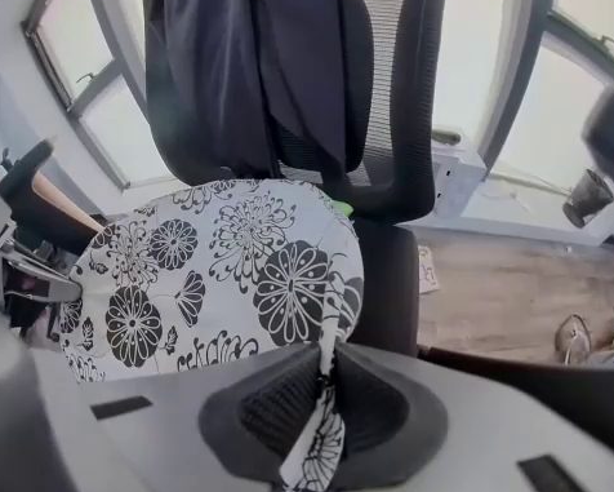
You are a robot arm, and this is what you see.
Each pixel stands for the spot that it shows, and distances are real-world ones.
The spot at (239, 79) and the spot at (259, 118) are 51 millimetres apart.
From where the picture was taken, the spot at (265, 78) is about 169 millimetres away.
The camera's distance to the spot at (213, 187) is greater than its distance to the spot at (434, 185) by 75 millimetres.
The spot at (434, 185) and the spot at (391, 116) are 89 millimetres apart.
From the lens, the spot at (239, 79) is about 177 millimetres away.
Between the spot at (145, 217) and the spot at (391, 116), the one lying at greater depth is the spot at (145, 217).
